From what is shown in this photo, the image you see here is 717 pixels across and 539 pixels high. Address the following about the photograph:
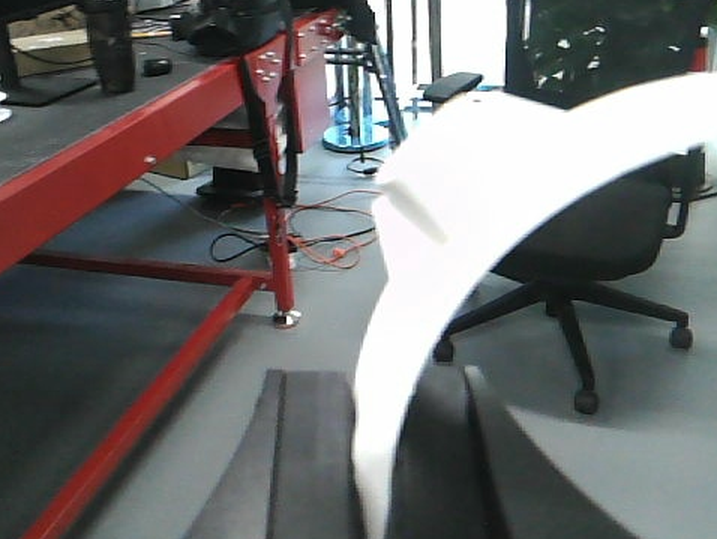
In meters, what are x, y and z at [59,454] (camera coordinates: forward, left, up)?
(1.650, 0.637, -0.392)

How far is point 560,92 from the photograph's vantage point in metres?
1.798

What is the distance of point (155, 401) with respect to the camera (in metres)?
1.607

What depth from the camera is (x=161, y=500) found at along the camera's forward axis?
59.85 inches

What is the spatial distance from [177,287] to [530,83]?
3.744 feet

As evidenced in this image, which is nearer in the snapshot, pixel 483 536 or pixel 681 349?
pixel 483 536

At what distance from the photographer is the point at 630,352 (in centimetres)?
180.2

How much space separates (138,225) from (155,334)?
0.668 m

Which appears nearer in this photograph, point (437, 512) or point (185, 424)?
point (437, 512)

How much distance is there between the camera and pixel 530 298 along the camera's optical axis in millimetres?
1802

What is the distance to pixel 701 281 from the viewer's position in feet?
6.661

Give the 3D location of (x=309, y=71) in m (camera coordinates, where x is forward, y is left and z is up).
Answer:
(1.947, 0.128, 0.522)

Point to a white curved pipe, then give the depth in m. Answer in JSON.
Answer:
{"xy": [567, 141], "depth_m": 0.091}

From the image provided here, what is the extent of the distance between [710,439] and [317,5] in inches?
56.98

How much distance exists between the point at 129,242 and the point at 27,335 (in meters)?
0.499

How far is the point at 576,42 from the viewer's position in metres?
1.738

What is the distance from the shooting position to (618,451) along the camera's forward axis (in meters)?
1.539

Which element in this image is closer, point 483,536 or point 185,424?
point 483,536
